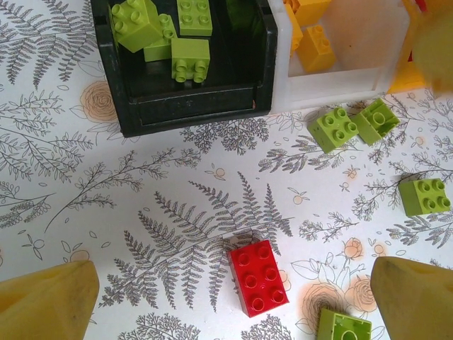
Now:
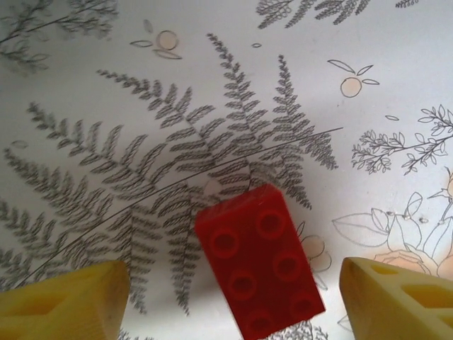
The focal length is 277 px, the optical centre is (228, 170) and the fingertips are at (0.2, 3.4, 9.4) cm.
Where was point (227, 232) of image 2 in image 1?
[246, 254]
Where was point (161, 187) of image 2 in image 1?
[209, 237]
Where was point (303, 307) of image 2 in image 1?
[278, 298]
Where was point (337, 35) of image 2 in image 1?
[291, 177]
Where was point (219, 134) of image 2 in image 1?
[239, 215]
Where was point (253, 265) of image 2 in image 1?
[256, 272]
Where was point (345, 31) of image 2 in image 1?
[294, 176]
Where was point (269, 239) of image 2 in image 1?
[263, 260]
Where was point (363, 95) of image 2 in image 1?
[303, 204]
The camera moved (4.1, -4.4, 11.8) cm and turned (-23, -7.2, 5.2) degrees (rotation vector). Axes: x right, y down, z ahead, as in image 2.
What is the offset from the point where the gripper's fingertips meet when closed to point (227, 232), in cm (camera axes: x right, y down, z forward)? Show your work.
Match in image 1: (246, 254)
Lens distortion: small
With the camera's turn undone = (246, 254) rotated by (23, 7.2, -5.2) degrees = (283, 137)
Disparity in y = 137 - 232 = -95 px
Pixels from centre = 137 - 170 = -33 px
Depth = (focal length · move down - pixels from centre · move ahead) / disparity = (277 · (-4.4) - (-33) · 11.8) / (-95) = (-1218.8 - (-389.4)) / (-95) = -829.4 / (-95) = 8.7 cm
Right of the camera = (x - centre x) · depth / focal length = (227 - 228) · 8.7 / 277 = 0.0 cm
Down from the camera = (y - centre y) · depth / focal length = (232 - 170) · 8.7 / 277 = 1.9 cm
From the fingertips = (right, down, depth) - fingertips = (0.0, 1.9, 8.7) - (0.2, 3.4, 9.4) = (-0.2, -1.5, -0.7) cm
Would closing now pinch that exact spot? maybe
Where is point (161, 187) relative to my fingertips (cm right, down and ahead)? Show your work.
Match in image 1: (209, 237)
Lens distortion: small
With the camera's turn undone = (209, 237) rotated by (23, 7.2, -5.2) degrees = (245, 124)
Disparity in x = 245 - 161 = 84 px
Pixels from centre = 245 - 228 = 17 px
Depth = (focal length · move right - pixels from centre · move ahead) / disparity = (277 · 4.1 - 17 · 11.8) / 84 = (1135.7 - 200.6) / 84 = 935.1 / 84 = 11.1 cm
Right of the camera = (x - centre x) · depth / focal length = (161 - 228) · 11.1 / 277 = -2.7 cm
Down from the camera = (y - centre y) · depth / focal length = (187 - 170) · 11.1 / 277 = 0.7 cm
From the fingertips = (right, down, depth) - fingertips = (-2.7, 0.7, 11.1) - (0.2, 3.4, 9.4) = (-2.9, -2.7, 1.7) cm
Would closing now pinch that exact spot? no
